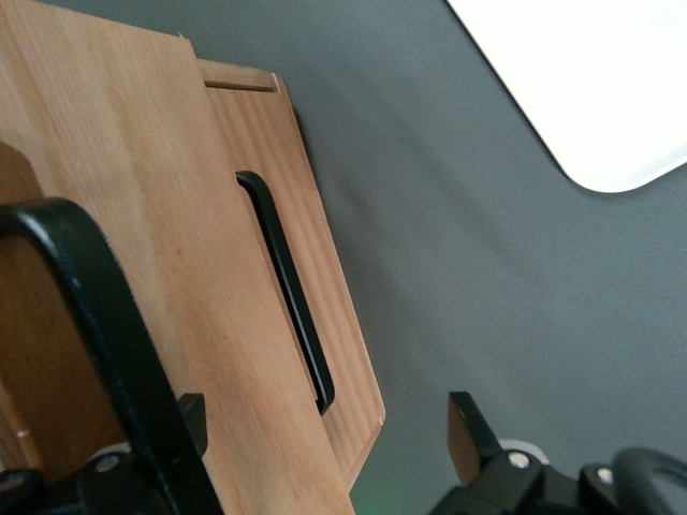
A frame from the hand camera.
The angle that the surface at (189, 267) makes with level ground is 89°.
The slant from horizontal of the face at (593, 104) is 0°.
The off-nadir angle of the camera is 30°.
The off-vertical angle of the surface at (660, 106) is 88°.
